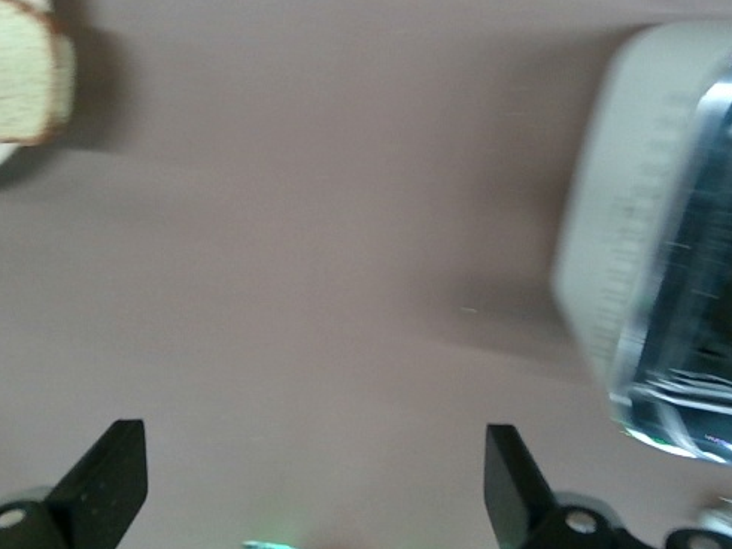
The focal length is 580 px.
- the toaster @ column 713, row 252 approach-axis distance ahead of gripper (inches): 5.3
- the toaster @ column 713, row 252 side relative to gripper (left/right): right
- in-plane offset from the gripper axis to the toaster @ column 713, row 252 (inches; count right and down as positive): (7.7, -1.2)
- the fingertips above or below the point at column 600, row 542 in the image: above
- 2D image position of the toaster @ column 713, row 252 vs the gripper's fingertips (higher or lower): higher
